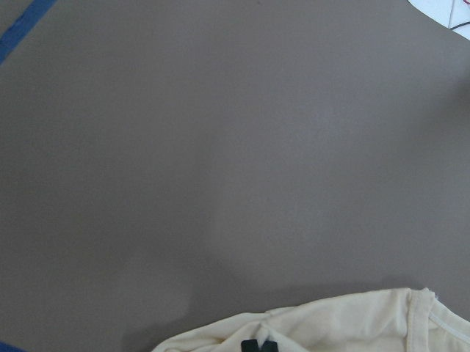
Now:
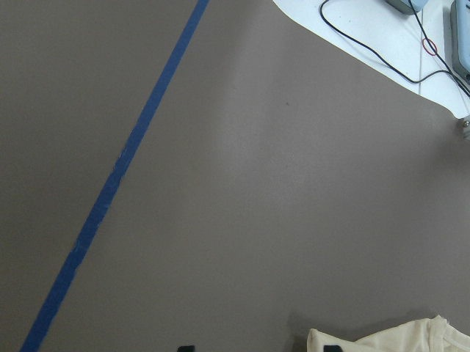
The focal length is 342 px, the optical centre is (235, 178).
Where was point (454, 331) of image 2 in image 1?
[444, 310]
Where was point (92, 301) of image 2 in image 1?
out of view
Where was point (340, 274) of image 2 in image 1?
[298, 217]
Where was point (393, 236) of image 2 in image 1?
[379, 184]
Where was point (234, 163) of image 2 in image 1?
[175, 61]
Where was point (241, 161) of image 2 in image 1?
[185, 61]
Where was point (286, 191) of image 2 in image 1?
[242, 106]
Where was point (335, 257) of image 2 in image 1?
[296, 196]
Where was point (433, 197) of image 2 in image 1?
[442, 147]
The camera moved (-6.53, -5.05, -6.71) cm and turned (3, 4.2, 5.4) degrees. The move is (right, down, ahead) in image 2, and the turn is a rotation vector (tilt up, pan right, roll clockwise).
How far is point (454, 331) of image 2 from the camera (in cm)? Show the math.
Match in image 1: (444, 310)
Lens distortion: small
With the camera's turn undone = (444, 310) rotated by (-3, -4.2, -5.4) degrees = (427, 306)
Shift in x = 427 - 454 = -27 px
Pixels from centre = 427 - 235 = 192 px
Depth = (focal length × move right - pixels from centre × move ahead) / shift = (342 × (-6.53) - 192 × (-6.71)) / (-27) = (-2233.26 - (-1288.32)) / (-27) = -944.94 / (-27) = 35.0 cm
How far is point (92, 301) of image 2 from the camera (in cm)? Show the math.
Match in image 1: out of view, so can't triangulate
Depth by eye ≈ 22.9 cm
